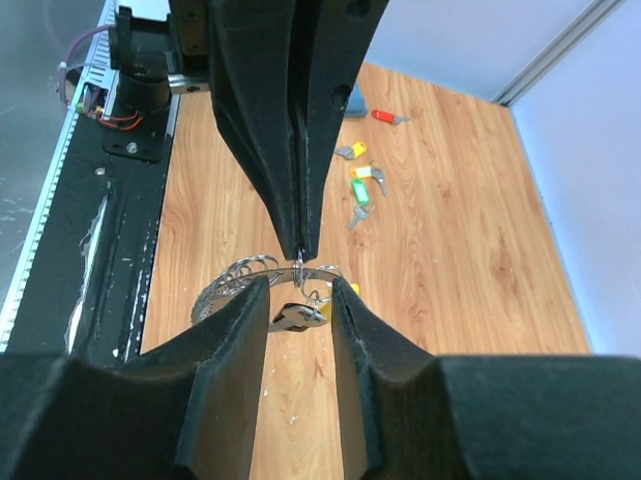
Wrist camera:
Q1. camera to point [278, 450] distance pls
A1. That's 17.1 inches.

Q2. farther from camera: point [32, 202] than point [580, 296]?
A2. No.

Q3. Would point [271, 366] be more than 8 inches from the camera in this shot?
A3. Yes.

